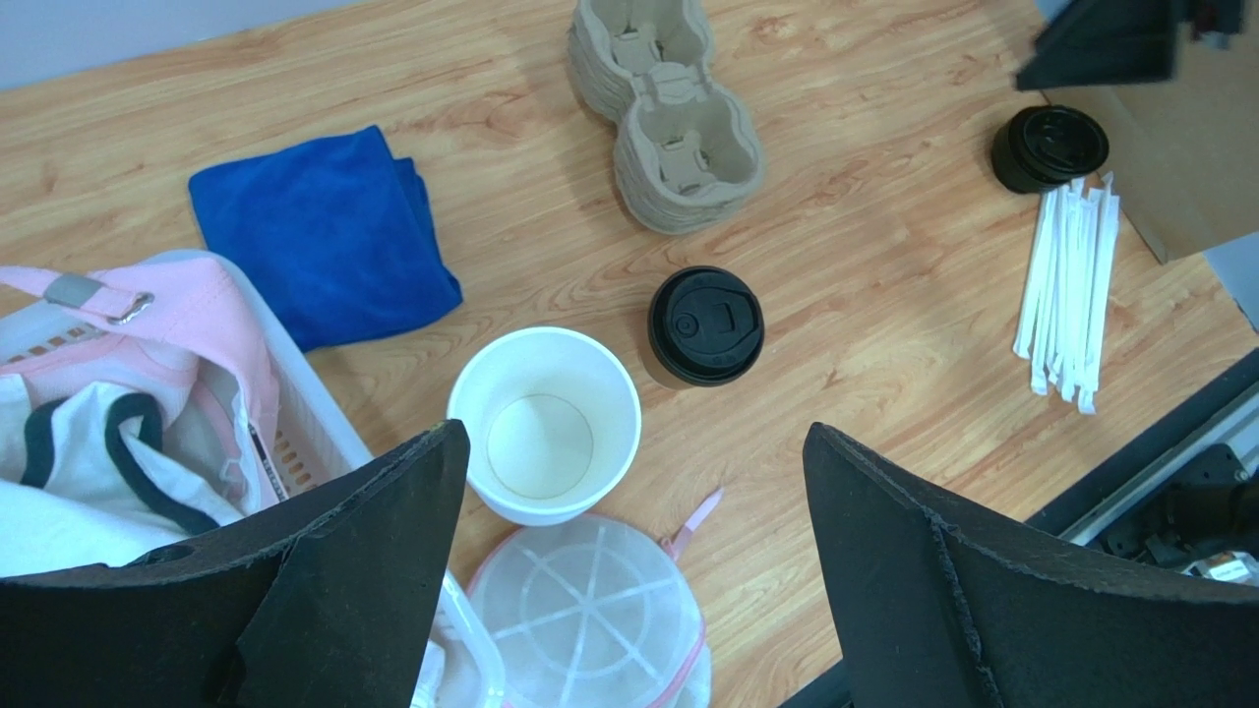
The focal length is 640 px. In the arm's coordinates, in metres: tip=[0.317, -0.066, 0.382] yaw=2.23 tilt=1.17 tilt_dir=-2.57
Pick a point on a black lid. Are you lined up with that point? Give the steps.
Black lid: at (705, 325)
Spot straight below the gripper: (564, 501)
Error right in the picture ≈ 0.101 m
Error up in the picture ≈ 0.130 m
Picture right, in the arm's axes = (cos(yaw), sin(yaw)) = (cos(2.23), sin(2.23)) = (-0.612, 0.790)
Picture up, in the arm's axes = (-sin(yaw), cos(yaw)) = (-0.790, -0.612)
Move = error right × picture right + error up × picture up = 0.101 × (-0.612, 0.790) + 0.130 × (-0.790, -0.612) = (-0.165, 0.000) m
New position = tip + move = (0.317, -0.066) + (-0.165, 0.000) = (0.152, -0.066) m
Distance to move = √((-0.165)² + 0.000²) = 0.165 m
Lined up (within 0.02 m)? 0.165 ≥ 0.02, so no
